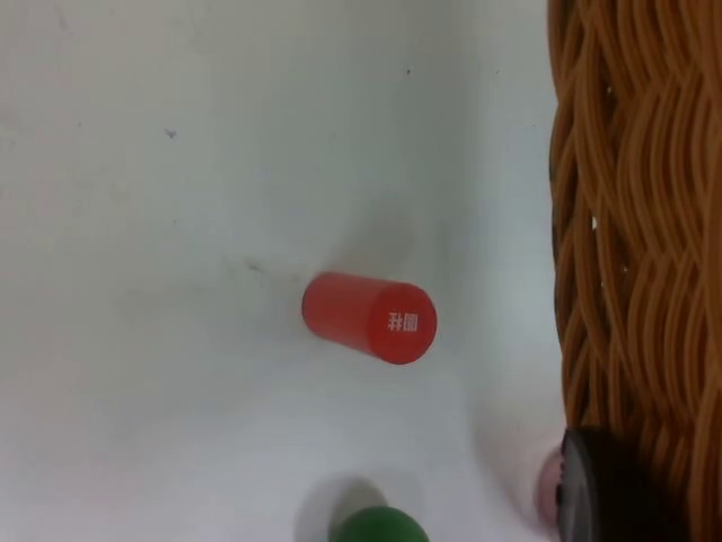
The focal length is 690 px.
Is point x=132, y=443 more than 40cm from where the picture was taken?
no
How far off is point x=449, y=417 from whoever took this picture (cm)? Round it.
Roughly 32cm from the viewpoint.
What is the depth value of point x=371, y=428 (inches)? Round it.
12in or so.
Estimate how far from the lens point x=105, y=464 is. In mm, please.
Somewhere near 253mm.
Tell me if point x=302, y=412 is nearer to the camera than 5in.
no
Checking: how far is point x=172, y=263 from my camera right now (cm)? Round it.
Somewhere near 26cm.
